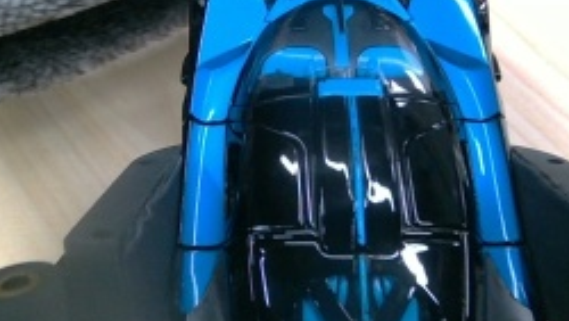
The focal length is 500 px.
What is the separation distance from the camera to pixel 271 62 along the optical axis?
8.6cm

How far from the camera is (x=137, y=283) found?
69mm

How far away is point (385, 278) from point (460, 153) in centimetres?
2.5

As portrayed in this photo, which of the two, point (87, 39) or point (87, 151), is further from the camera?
point (87, 151)

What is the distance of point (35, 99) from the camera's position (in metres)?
0.18

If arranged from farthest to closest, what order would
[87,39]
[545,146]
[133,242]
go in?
[545,146] > [87,39] > [133,242]

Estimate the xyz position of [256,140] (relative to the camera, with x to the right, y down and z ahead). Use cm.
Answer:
(-0.5, -0.3, 8.0)

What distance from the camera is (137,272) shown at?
0.07 meters

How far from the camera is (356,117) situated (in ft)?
0.26

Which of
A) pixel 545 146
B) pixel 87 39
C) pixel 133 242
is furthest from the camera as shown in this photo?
pixel 545 146

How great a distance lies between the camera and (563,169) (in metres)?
0.08

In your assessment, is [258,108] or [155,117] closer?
[258,108]

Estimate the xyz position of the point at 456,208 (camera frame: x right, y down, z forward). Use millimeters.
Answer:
(27, 8, 77)

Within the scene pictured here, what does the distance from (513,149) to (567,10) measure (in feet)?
0.46

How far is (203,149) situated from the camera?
8.3 cm

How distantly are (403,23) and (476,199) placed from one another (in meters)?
0.03

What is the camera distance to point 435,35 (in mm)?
90

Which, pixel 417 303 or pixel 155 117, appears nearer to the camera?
pixel 417 303

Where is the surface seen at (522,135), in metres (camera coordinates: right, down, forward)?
(0.085, -0.009, 0.173)

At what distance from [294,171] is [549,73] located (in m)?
0.15

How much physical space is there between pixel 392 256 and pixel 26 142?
0.15m

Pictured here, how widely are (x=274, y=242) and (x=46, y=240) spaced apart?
11.4 centimetres

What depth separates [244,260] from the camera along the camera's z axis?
0.08 meters
